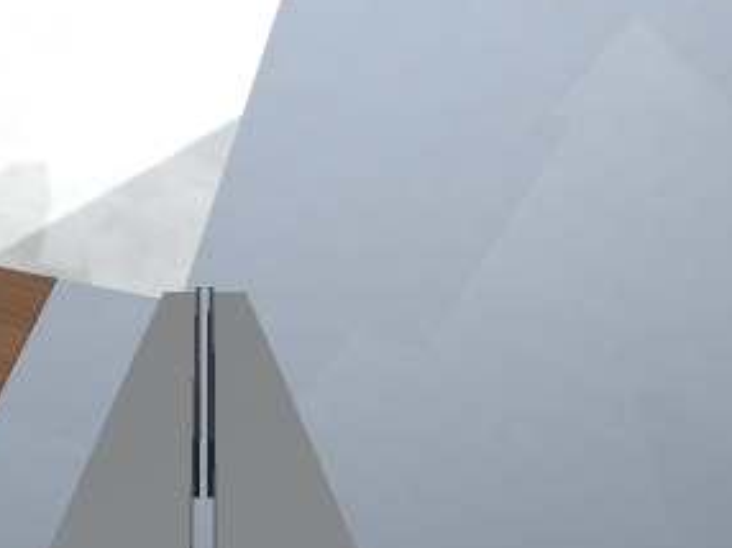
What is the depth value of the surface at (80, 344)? Maybe 177.7 cm.
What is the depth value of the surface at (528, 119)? Maybe 153.1 cm.
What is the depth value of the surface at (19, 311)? Maybe 42.1 cm.
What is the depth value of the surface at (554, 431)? Maybe 229.2 cm.
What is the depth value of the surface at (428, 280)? Maybe 180.4 cm.
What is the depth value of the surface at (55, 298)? Maybe 165.7 cm.
